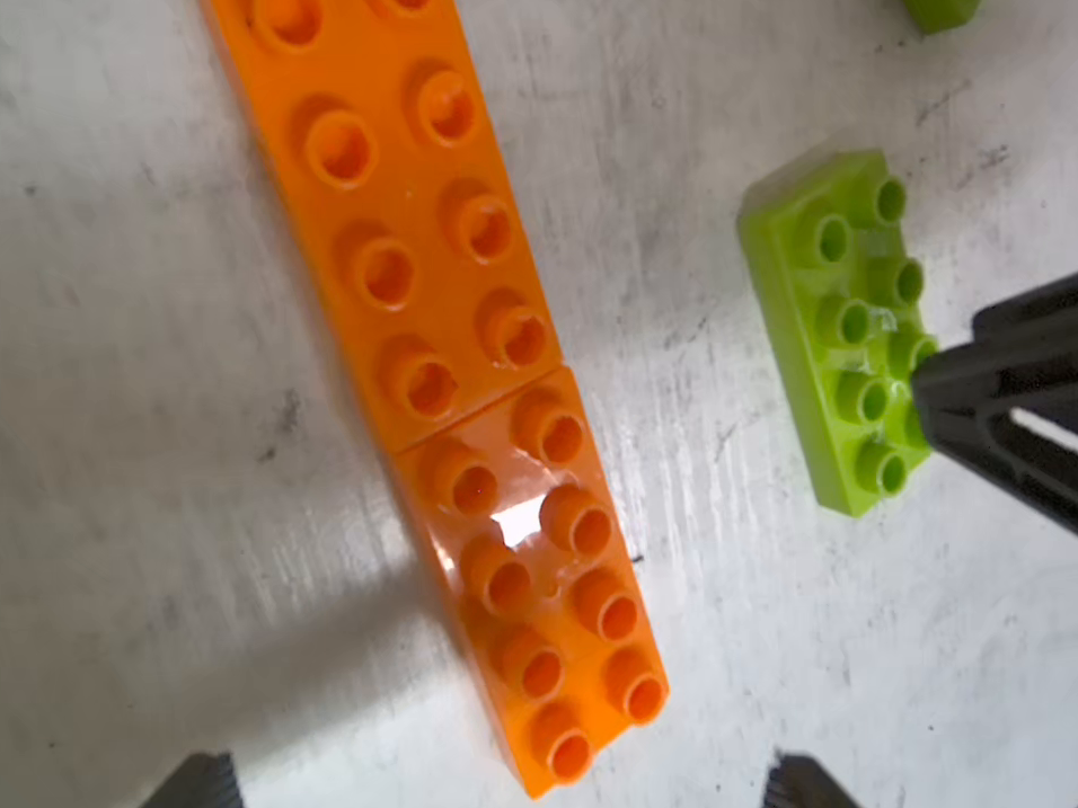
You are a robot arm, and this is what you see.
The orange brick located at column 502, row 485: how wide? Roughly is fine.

3cm

